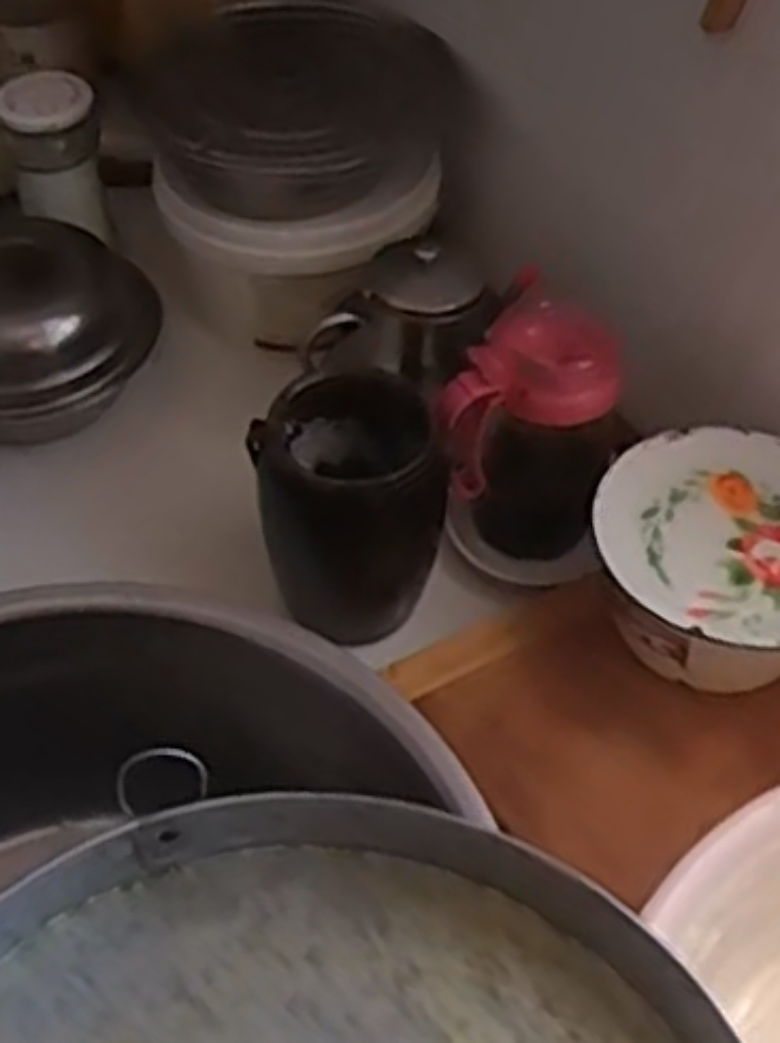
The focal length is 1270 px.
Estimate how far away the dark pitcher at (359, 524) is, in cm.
75.2
